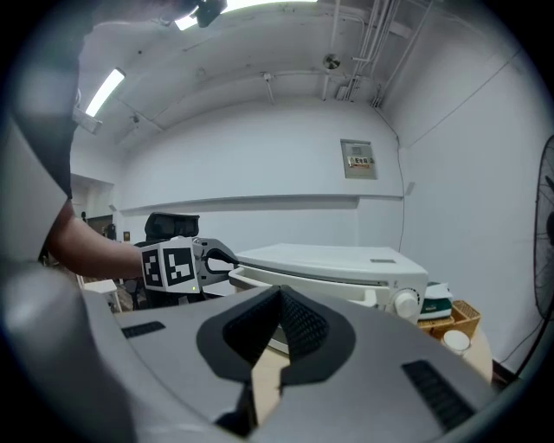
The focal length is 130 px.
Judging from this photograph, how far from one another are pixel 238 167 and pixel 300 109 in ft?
4.119

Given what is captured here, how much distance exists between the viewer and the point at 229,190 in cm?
160.8

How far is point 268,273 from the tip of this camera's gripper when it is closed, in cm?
16.4

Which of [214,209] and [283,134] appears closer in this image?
[283,134]

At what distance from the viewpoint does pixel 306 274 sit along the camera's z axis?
0.238 m

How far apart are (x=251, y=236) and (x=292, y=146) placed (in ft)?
4.196

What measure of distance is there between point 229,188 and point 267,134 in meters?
0.889

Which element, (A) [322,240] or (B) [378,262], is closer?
(B) [378,262]

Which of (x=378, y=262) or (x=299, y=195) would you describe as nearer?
(x=378, y=262)

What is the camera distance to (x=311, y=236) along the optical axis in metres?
1.585

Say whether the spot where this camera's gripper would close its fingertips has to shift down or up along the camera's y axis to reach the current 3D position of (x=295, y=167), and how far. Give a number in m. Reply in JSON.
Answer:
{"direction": "up", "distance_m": 0.717}

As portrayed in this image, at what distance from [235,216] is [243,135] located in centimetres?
116.1

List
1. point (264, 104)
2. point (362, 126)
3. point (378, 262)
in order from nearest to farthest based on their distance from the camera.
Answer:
1. point (378, 262)
2. point (362, 126)
3. point (264, 104)

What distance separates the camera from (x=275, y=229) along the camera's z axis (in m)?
1.637

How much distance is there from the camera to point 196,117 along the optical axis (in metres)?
1.759

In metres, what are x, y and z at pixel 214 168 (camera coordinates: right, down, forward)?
(-0.922, -0.749, 1.648)

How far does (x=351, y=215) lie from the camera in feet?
5.040

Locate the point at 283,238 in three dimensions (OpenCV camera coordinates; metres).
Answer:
(0.044, 0.210, 1.621)

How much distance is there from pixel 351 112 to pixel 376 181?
1136 mm

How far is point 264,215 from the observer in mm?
1661

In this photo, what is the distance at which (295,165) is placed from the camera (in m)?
1.526

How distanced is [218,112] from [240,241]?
218.4cm

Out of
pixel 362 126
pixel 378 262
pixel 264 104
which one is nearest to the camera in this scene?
pixel 378 262

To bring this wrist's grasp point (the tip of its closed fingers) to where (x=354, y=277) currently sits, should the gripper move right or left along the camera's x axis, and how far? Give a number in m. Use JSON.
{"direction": "right", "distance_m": 0.134}

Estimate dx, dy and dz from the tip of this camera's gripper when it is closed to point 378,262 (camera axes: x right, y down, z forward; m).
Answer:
(0.201, 0.028, 0.109)

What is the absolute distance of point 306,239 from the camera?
1589mm

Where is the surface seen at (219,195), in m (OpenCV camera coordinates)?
(-0.802, -0.351, 1.624)
